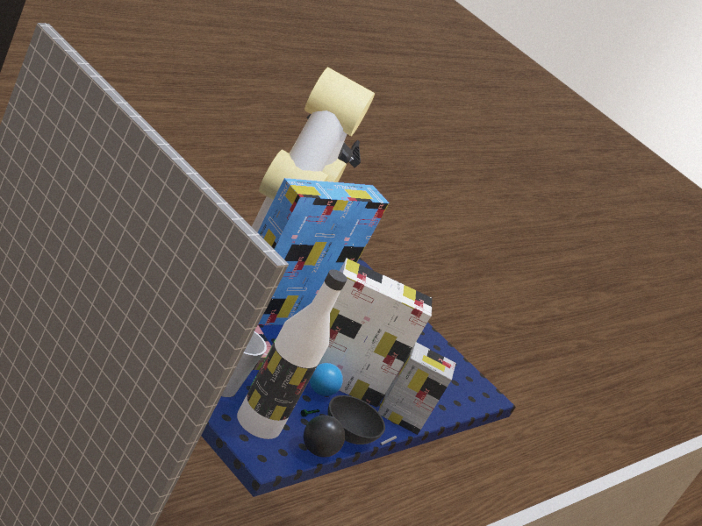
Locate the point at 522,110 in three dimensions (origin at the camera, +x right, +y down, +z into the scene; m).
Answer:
(0.847, -0.756, 6.238)

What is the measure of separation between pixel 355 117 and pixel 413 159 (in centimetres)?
280.3

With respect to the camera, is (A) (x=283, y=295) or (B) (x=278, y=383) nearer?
(B) (x=278, y=383)

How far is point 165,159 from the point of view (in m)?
1.633

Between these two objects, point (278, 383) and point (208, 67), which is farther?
point (208, 67)

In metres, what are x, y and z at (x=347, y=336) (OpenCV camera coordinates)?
(-0.005, 0.125, 2.152)

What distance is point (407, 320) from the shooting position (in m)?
2.127

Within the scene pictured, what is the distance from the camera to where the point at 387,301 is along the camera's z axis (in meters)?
2.114

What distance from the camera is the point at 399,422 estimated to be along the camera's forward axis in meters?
2.195

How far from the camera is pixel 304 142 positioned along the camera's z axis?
2300 millimetres

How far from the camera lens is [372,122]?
5.205 meters

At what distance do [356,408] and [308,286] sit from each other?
10.09 inches

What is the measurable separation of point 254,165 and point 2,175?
2521 millimetres

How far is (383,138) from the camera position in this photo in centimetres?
511.4

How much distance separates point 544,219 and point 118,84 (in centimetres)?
182.3

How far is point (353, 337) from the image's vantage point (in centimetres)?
215.2

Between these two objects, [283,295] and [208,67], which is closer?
[283,295]

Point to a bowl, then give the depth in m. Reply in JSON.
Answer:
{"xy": [356, 419], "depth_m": 2.137}
